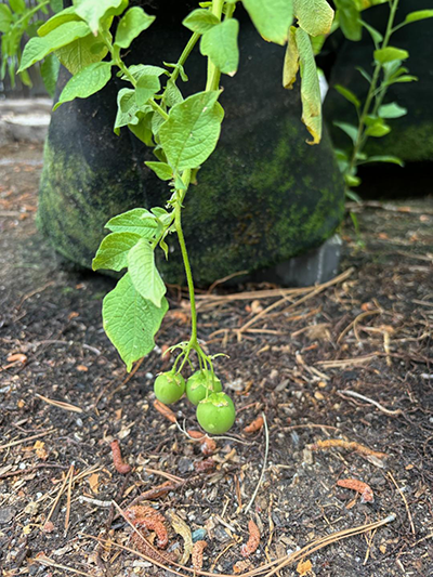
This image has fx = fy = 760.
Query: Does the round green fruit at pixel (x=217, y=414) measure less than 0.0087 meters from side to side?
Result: No
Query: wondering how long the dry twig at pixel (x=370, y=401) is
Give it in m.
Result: Around 0.048 meters
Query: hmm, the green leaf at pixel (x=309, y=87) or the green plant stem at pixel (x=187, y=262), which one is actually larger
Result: The green plant stem
